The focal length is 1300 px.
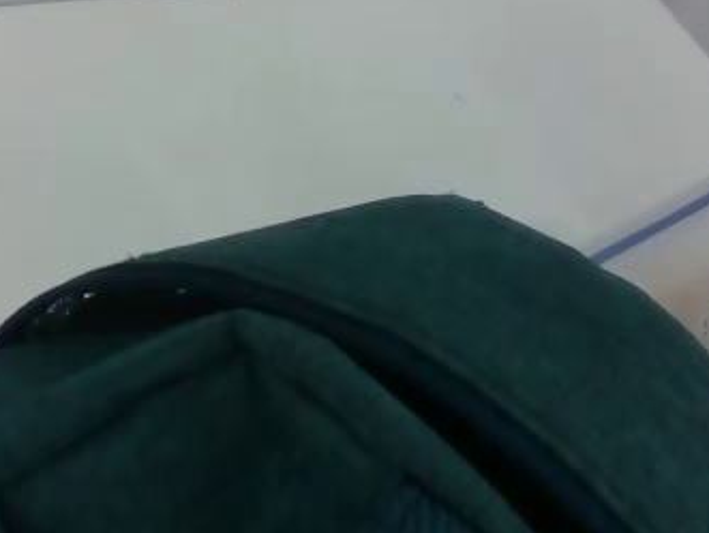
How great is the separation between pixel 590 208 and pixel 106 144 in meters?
0.263

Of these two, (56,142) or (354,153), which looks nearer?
(56,142)

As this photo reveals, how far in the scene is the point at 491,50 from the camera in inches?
25.69

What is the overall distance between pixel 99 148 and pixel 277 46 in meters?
0.127

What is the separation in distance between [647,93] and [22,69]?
401mm

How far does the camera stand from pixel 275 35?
0.544 meters

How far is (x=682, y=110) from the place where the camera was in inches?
29.40

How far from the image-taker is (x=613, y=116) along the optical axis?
2.264 ft

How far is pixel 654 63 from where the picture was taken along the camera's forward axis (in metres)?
0.763

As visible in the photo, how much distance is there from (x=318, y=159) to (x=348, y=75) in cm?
6.4

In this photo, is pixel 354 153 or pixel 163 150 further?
pixel 354 153

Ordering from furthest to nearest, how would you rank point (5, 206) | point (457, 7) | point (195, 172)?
1. point (457, 7)
2. point (195, 172)
3. point (5, 206)

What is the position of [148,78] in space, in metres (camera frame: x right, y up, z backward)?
(-0.075, 0.069, -0.476)

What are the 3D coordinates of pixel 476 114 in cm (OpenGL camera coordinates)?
(5.5, 7.0, -60.6)

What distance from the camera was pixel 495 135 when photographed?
1.990 feet

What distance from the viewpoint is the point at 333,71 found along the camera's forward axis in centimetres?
55.5

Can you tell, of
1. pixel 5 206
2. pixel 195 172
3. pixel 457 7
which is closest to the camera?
pixel 5 206

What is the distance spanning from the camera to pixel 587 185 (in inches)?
24.84

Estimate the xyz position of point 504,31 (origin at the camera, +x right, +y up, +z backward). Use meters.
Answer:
(0.075, 0.119, -0.673)

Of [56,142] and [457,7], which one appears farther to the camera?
[457,7]

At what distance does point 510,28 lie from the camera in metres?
0.678

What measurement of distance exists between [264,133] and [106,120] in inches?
2.87

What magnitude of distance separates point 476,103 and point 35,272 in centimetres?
28.3
